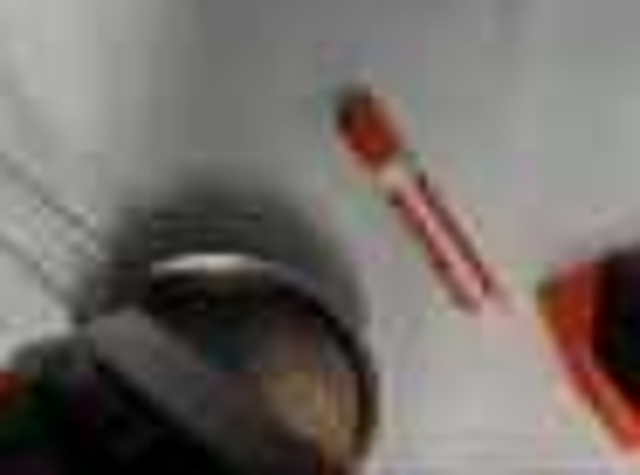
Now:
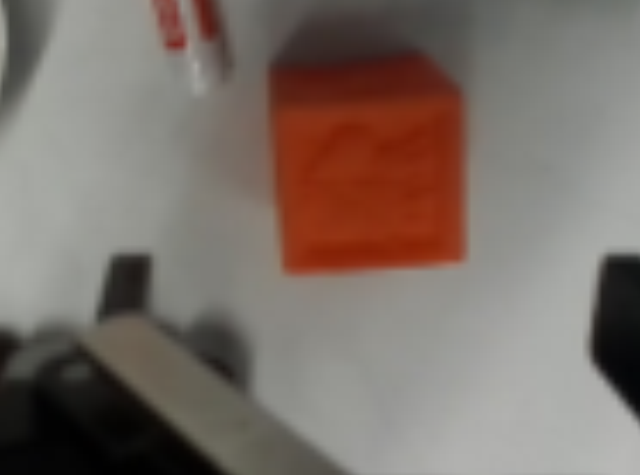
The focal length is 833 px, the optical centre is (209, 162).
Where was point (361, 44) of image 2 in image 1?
[599, 254]
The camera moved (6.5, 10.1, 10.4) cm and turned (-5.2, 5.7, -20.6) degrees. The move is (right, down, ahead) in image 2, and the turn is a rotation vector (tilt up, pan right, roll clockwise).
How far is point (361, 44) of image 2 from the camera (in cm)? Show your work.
Same point in image 1: (599, 254)
Lens distortion: small
Corrected for the turn = (599, 254) rotated by (5.2, -5.7, 20.6) degrees = (459, 288)
Shift in y = 288 − 44 = 244 px
Pixels from centre = 288 − 162 = 126 px
Depth = (focal length × move down − pixels from centre × move ahead) / shift = (833 × 10.1 − 126 × 10.4) / 244 = (8413.3 − 1310.4) / 244 = 7102.9 / 244 = 29.1 cm
